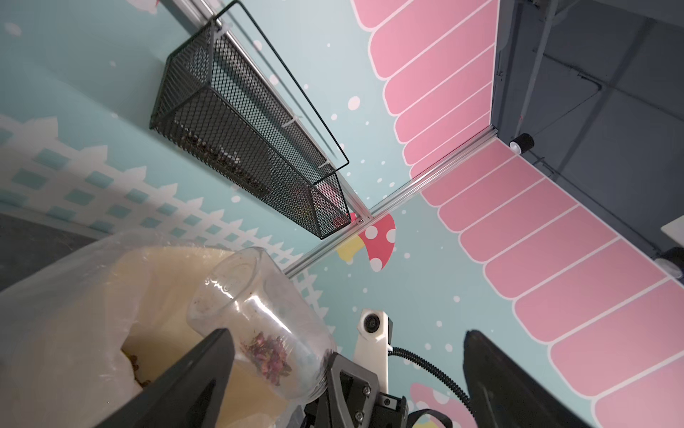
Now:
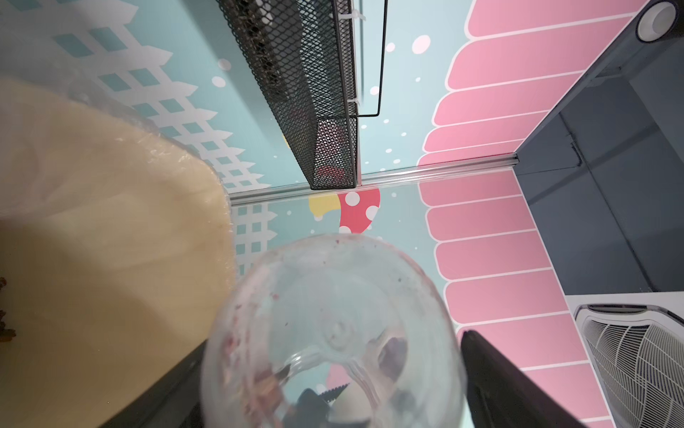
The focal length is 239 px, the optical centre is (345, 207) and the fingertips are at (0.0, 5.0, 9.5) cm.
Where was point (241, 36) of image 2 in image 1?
[229, 174]
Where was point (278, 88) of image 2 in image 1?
[260, 188]
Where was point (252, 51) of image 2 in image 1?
[237, 178]
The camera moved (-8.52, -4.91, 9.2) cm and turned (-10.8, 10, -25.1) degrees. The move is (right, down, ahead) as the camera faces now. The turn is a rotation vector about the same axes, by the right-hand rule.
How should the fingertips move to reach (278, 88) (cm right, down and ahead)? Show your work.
Match in image 1: (260, 188)
Lens distortion: small
With the camera's turn undone = (260, 188) rotated by (10.8, -10, 25.1) degrees = (234, 90)
Shift in x = 234 - 278 = -44 px
Pixels from centre = 234 - 345 = -111 px
Depth = (focal length * move right - pixels from centre * move ahead) / shift = (239 * (-8.52) - (-111) * 9.2) / (-44) = (-2036.28 - (-1021.2)) / (-44) = -1015.08 / (-44) = 23.1 cm
Right of the camera ~ -6.5 cm
Down from the camera ~ -10.9 cm
Offset = (right, down, depth) - fingertips = (-6.5, -10.9, 23.1) - (0.0, 5.0, 9.5) = (-6.5, -15.9, 13.6) cm
Between the fingers? no
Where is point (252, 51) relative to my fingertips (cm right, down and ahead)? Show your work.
Match in image 1: (237, 178)
Lens distortion: small
With the camera's turn undone = (237, 178) rotated by (10.8, -10, 25.1) degrees = (212, 65)
Shift in x = 212 - 252 = -40 px
Pixels from centre = 212 - 345 = -133 px
Depth = (focal length * move right - pixels from centre * move ahead) / shift = (239 * (-8.52) - (-133) * 9.2) / (-40) = (-2036.28 - (-1223.6)) / (-40) = -812.68 / (-40) = 20.3 cm
Right of the camera ~ -7.9 cm
Down from the camera ~ -12.5 cm
Offset = (right, down, depth) - fingertips = (-7.9, -12.5, 20.3) - (0.0, 5.0, 9.5) = (-7.9, -17.5, 10.8) cm
Between the fingers? no
